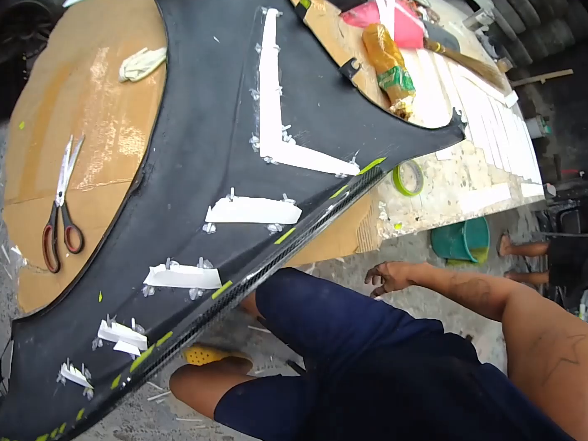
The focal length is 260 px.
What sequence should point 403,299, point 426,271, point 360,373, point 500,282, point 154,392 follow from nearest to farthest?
point 500,282 < point 360,373 < point 426,271 < point 154,392 < point 403,299

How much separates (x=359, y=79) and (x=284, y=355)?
3.287 ft

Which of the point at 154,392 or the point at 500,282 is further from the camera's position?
the point at 154,392

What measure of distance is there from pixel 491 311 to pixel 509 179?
76.6 cm

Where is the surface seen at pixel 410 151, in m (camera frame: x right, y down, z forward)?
(0.216, -0.132, 0.433)

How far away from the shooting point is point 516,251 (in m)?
1.460

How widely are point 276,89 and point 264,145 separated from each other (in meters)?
0.123

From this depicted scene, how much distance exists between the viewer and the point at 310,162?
42.7 cm

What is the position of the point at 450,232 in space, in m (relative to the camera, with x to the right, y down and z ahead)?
(0.805, 0.059, 1.140)

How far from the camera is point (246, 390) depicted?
415 mm

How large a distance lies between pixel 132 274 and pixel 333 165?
37.8 cm

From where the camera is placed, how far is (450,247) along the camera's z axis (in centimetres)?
114.8

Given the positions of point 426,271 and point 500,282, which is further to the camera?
point 426,271

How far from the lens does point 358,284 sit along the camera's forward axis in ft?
3.553

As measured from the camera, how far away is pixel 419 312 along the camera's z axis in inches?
46.68

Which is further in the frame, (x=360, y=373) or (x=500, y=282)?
(x=360, y=373)

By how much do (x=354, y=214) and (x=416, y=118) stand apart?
0.367 m

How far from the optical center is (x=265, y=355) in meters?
0.911

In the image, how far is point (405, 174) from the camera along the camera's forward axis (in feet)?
1.837

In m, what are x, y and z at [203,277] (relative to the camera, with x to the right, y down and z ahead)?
(-0.118, 0.072, 0.309)

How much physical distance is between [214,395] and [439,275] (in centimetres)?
49.6

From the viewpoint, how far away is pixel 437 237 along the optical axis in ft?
4.055

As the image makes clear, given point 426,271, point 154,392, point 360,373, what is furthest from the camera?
point 154,392
